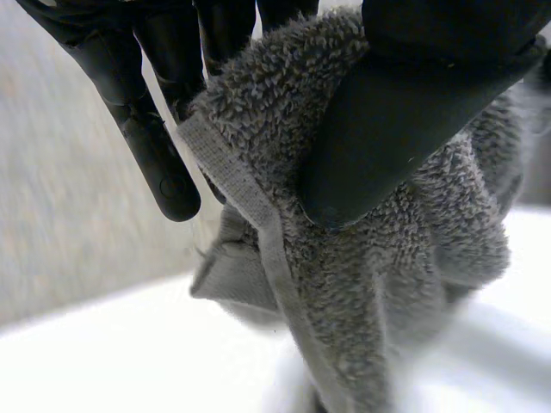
> How much distance separates the camera from the spot at pixel [3, 150] in cm? Just the number.
55.8
> I need to know which of the spot at pixel [15, 390] and the spot at pixel [65, 80] is farther from the camera.
spot at pixel [65, 80]
> I need to know: is the spot at pixel [67, 261] over 30 centimeters from the camera? Write 1 for yes and 0 for no.
1
> Give me the range from the camera to the spot at pixel [112, 370]. Answer in cm. Just the number.
43.4
